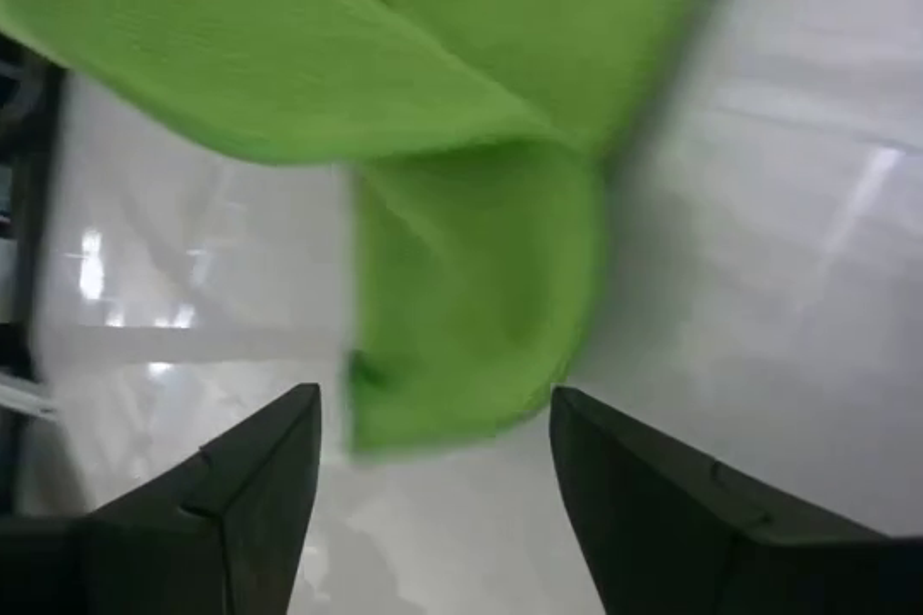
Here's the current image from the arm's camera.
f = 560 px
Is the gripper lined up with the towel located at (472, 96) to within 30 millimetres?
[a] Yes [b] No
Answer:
[b] No
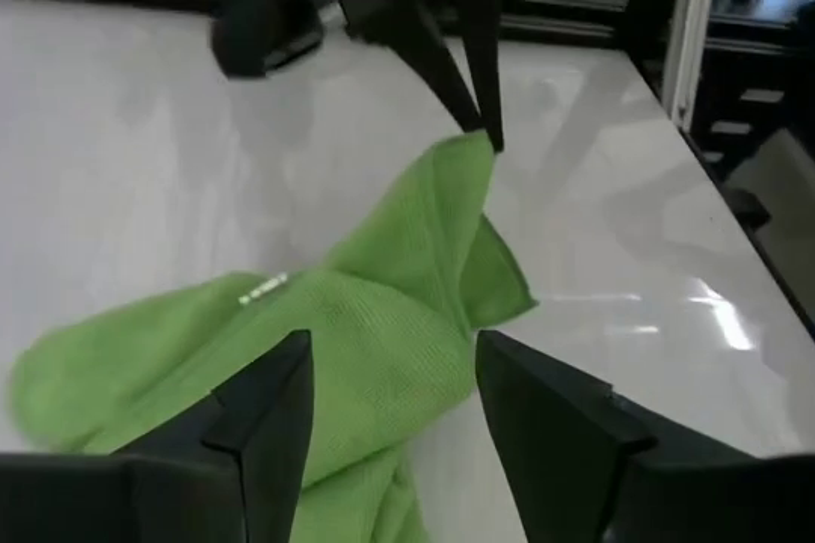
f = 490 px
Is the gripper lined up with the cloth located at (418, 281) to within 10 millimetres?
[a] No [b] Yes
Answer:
[a] No
